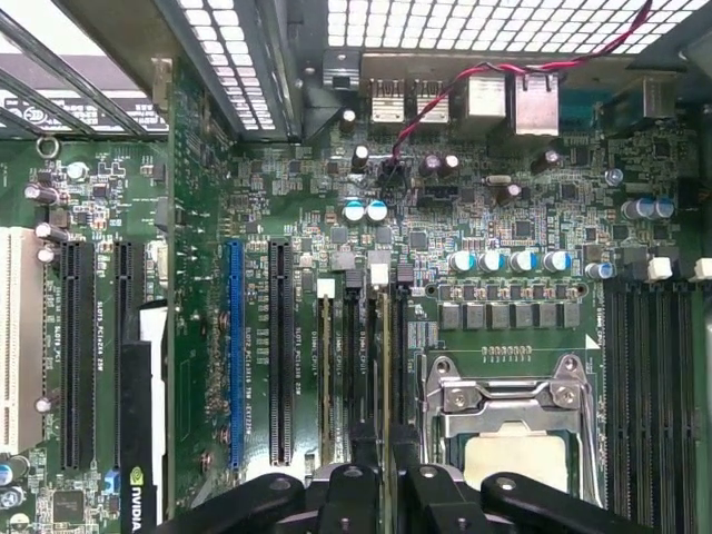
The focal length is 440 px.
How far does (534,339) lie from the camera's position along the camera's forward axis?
18.9 cm

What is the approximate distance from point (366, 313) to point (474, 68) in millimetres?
101

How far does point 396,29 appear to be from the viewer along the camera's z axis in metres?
0.140

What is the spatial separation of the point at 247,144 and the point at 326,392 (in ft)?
0.353

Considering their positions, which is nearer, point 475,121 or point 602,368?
point 475,121

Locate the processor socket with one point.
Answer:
(514,435)

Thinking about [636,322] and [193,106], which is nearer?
[193,106]

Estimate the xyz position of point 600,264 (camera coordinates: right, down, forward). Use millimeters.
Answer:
(104, -4, 185)

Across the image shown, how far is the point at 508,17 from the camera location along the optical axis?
0.134 metres

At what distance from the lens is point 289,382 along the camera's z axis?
18.1 cm

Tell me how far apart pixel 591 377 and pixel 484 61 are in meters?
0.138

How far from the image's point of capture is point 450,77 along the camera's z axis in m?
0.168

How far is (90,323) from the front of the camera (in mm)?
178

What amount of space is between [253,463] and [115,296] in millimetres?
88

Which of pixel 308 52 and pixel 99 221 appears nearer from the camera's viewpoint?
pixel 308 52

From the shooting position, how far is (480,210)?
0.190 meters

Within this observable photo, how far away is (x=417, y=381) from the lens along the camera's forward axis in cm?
18.5

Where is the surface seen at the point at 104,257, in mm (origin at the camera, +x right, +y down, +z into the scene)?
(-103, -7, 181)
